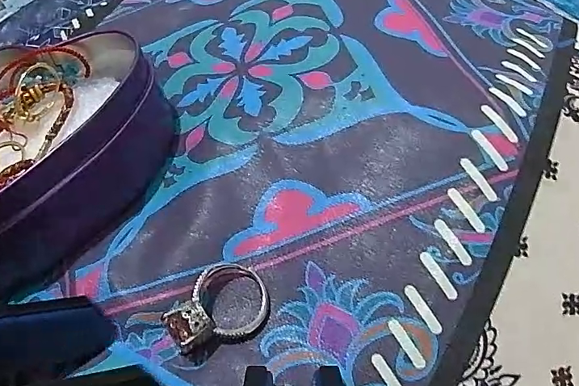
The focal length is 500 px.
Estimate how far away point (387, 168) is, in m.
0.141
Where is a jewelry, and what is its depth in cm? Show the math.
Position in the image: (188, 323)
Edge pixels: (197, 277), (235, 339)
Span in pixels = √((235 − 197)² + (339 − 277)²) = 73 px
True span ≈ 2.1 cm
Distance = focal length × true span / span in pixels = 500 × 2.1 / 73 = 14.4 cm
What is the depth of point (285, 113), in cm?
15.4
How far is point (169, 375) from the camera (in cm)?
12.9
